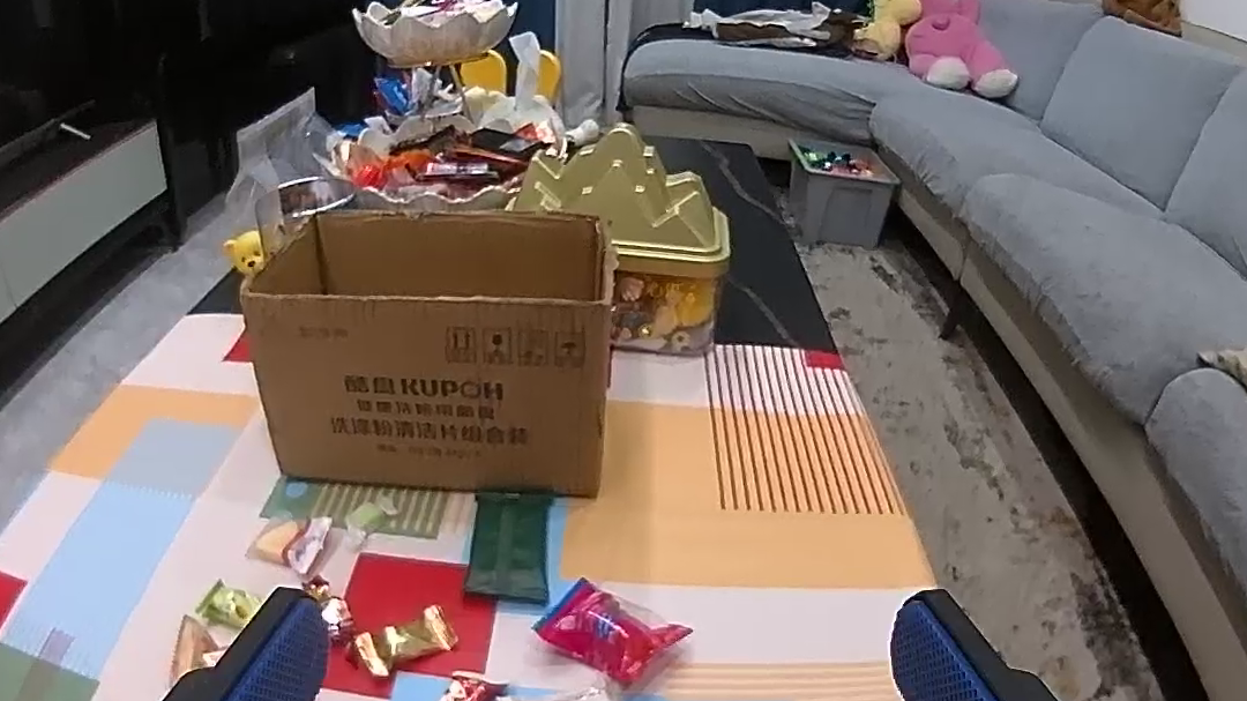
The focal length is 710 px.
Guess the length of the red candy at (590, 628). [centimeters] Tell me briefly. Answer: It's 6.4 cm long.
